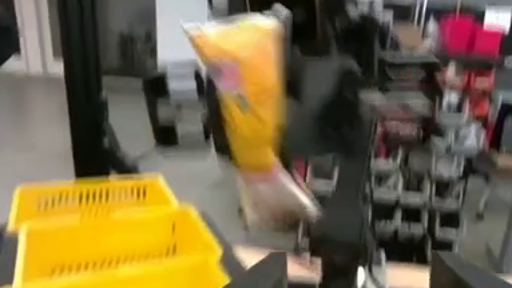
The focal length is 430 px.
Input: How far apart are the jaw tips and the yellow pack near (238, 40)? Answer in inches. No need to be exact. Just the number.
Output: 5
